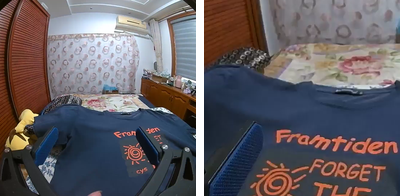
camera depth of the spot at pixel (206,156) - 0.344 m.
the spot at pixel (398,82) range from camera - 0.421 m.
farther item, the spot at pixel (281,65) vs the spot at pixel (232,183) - The spot at pixel (281,65).
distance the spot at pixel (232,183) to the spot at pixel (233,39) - 1.310 m.
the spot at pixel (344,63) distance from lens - 1.313 m.
